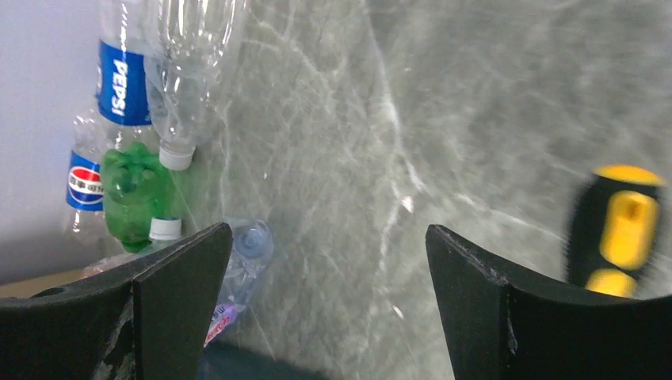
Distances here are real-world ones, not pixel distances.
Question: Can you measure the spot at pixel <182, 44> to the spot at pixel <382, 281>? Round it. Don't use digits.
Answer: twenty-seven centimetres

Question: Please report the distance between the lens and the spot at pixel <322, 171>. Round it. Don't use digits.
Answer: twenty-six centimetres

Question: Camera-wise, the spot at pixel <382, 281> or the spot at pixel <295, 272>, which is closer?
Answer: the spot at pixel <382, 281>

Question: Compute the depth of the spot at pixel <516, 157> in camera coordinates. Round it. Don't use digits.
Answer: eighteen centimetres

